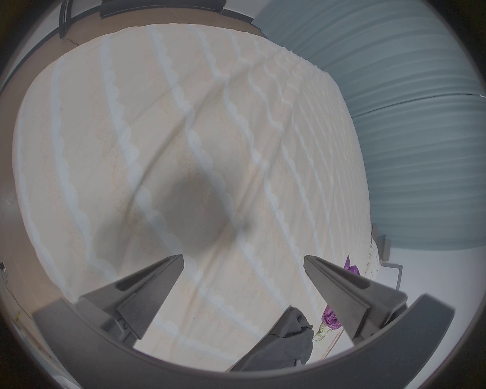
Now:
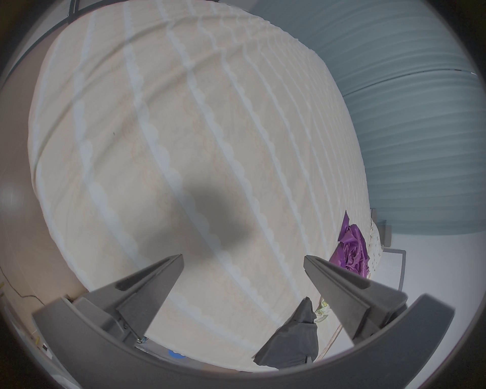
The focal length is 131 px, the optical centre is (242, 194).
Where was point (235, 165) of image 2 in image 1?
[275, 291]
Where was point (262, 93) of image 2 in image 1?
[298, 207]
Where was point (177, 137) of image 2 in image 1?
[238, 296]
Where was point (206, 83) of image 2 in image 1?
[254, 232]
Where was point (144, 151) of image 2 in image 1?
[218, 315]
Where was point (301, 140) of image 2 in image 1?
[322, 231]
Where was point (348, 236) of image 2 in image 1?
hidden
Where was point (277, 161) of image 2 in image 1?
[302, 267]
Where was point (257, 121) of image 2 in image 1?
[292, 245]
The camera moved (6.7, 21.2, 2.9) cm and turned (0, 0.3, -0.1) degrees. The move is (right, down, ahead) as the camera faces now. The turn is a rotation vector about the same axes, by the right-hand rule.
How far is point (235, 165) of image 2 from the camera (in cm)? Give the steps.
In image 1: (275, 291)
Lens distortion: too large to triangulate
Depth ~ 17.2 cm
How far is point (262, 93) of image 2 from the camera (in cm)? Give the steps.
In image 1: (298, 207)
Lens distortion: too large to triangulate
Depth ~ 20.7 cm
